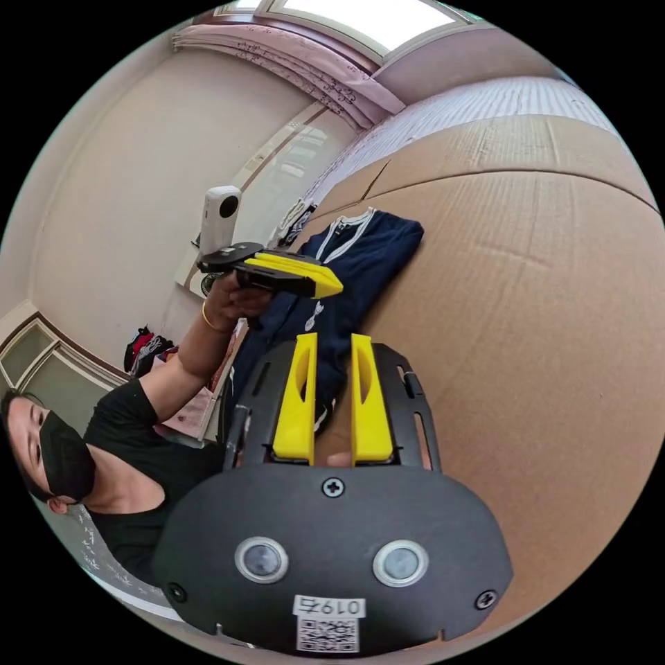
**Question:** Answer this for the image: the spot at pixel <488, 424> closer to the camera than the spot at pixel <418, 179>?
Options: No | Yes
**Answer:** Yes

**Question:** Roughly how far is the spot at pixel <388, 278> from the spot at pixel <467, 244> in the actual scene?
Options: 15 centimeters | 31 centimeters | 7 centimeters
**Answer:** 15 centimeters

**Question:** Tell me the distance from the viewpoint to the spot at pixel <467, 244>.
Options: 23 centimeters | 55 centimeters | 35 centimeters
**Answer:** 23 centimeters

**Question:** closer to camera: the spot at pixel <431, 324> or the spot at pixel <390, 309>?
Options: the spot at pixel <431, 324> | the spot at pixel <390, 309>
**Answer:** the spot at pixel <431, 324>

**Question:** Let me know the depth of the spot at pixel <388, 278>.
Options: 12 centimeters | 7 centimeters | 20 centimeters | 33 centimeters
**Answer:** 33 centimeters

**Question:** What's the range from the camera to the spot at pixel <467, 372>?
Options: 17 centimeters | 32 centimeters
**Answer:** 17 centimeters

